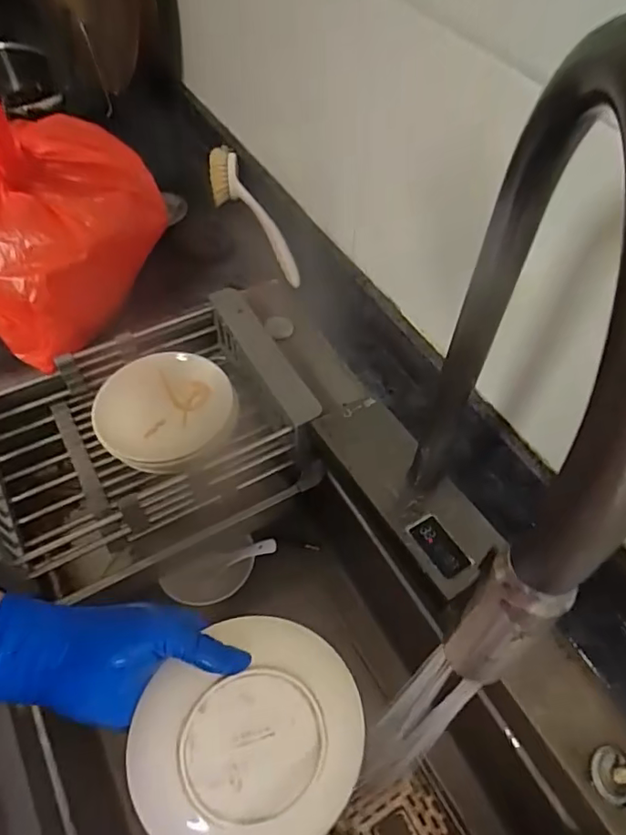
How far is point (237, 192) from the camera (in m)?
0.767
